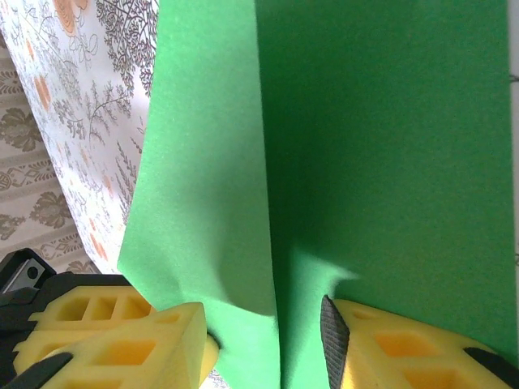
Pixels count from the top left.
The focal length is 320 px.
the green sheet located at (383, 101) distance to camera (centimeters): 6.3
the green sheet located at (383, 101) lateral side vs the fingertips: right
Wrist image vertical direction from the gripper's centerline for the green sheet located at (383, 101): up
